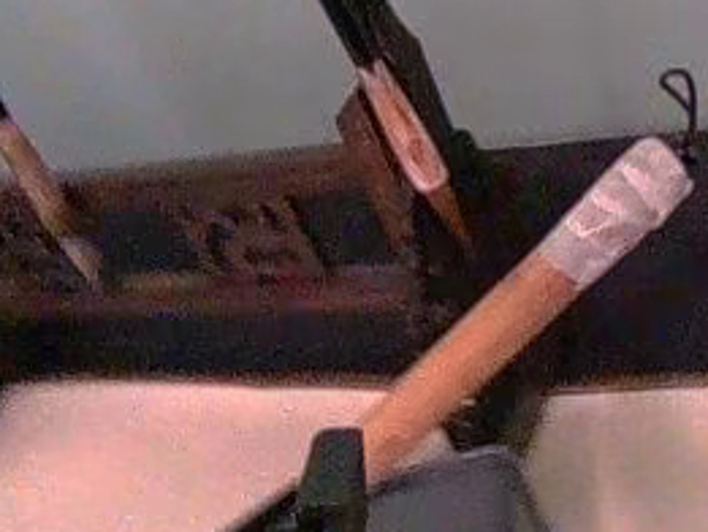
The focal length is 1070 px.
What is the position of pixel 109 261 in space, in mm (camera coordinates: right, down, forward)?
(-83, -3, 391)

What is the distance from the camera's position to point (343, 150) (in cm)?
30.7

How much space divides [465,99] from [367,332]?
13.5 cm

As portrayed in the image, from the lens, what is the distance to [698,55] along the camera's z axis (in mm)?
421

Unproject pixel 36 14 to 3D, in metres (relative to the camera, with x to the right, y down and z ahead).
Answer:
(-0.162, -0.131, 0.572)

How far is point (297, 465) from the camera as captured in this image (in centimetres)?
38.4

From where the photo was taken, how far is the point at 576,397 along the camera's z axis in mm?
346

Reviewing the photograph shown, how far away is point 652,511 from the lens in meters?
0.299

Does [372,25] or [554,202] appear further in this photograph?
[554,202]

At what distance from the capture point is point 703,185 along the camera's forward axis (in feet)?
1.320

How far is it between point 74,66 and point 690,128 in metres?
0.331

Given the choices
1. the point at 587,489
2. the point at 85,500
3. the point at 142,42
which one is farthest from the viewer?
the point at 142,42

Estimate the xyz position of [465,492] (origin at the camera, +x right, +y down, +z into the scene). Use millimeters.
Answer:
(28, 55, 271)

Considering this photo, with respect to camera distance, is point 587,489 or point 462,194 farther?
point 587,489

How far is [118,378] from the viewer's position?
46.5 cm

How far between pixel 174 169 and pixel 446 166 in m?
0.102

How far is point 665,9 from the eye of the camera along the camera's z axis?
414 mm

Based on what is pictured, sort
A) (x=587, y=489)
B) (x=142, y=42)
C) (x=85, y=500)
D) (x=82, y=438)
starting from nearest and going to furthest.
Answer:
1. (x=587, y=489)
2. (x=85, y=500)
3. (x=82, y=438)
4. (x=142, y=42)

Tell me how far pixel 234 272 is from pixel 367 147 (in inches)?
3.68

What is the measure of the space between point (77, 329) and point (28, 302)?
0.074m

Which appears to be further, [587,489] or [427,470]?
[587,489]

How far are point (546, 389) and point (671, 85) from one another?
6.29 inches

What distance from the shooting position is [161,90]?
22.50 inches
